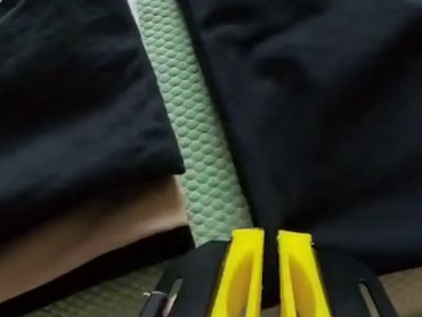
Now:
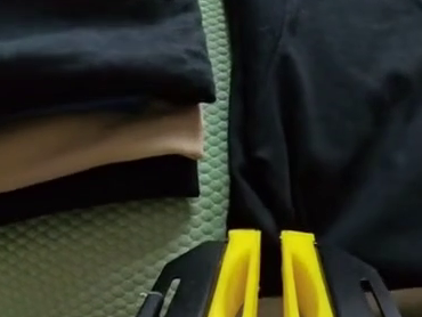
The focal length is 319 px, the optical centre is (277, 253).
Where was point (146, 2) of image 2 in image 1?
[95, 84]
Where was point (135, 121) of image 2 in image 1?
[118, 208]
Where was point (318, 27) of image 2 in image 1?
[293, 32]
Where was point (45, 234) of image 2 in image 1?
[77, 301]
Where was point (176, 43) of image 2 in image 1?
[131, 127]
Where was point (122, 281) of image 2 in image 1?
out of view
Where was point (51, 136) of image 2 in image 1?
[52, 241]
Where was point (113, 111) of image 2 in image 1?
[96, 204]
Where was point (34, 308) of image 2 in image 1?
out of view
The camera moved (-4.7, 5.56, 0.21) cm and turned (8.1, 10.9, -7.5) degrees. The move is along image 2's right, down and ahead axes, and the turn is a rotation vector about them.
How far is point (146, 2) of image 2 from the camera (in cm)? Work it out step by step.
Match in image 1: (95, 84)
Lens distortion: too large to triangulate
Estimated depth: about 14.5 cm
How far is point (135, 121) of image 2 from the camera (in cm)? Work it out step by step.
Match in image 1: (118, 208)
Lens distortion: too large to triangulate
Estimated depth: about 15.9 cm
